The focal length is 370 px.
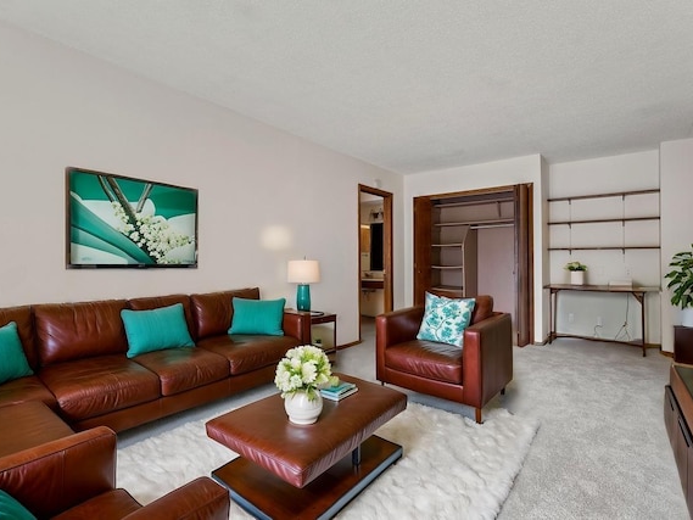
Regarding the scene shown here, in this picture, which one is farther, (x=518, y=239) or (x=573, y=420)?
(x=518, y=239)

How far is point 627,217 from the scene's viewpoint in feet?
15.9

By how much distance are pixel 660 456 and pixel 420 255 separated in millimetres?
4032

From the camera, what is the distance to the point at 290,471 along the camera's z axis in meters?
1.44

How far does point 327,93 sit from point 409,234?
326 centimetres

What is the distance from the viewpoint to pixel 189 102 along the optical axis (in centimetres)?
330

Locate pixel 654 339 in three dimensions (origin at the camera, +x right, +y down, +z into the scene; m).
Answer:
(4.02, 1.03, 4.73)

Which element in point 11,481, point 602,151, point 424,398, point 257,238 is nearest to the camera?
point 11,481

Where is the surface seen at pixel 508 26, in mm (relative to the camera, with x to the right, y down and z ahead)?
(989, -1425, 2227)

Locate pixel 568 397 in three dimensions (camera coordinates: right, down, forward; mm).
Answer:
(1839, 1141, 3020)

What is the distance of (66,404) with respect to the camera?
1.97m

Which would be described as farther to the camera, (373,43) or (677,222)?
(677,222)

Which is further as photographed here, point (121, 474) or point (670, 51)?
point (670, 51)

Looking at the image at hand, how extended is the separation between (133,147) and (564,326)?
5.76 metres

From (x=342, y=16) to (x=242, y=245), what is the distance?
2.29 metres

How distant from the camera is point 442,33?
7.60ft

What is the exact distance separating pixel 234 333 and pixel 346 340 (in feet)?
6.33

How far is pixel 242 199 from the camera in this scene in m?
3.75

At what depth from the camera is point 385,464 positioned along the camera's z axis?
1945 mm

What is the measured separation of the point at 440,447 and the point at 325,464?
3.21 feet

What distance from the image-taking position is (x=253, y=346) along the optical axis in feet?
9.61

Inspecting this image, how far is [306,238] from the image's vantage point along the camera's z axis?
4.39 m

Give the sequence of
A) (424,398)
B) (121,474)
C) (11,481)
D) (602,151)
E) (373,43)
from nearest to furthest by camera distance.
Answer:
(11,481) < (121,474) < (373,43) < (424,398) < (602,151)
